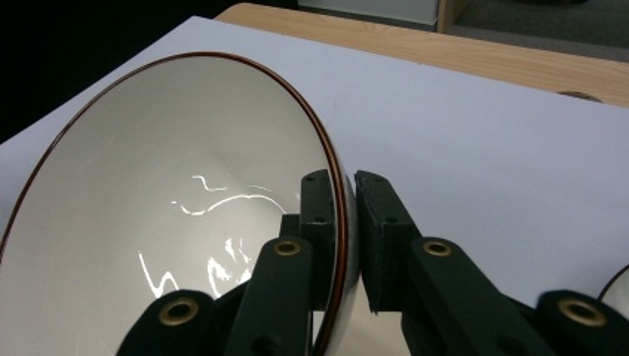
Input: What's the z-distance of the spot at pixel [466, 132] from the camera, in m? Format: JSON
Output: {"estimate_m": 0.276}
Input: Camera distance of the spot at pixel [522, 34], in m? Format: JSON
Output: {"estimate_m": 1.265}
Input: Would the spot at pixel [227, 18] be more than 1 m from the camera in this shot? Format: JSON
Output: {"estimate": false}
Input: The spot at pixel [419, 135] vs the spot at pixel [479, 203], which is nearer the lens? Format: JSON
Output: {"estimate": "spot at pixel [479, 203]"}
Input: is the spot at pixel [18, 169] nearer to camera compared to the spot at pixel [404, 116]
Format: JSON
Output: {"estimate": false}
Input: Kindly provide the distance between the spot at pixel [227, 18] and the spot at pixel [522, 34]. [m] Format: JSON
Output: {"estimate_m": 1.242}
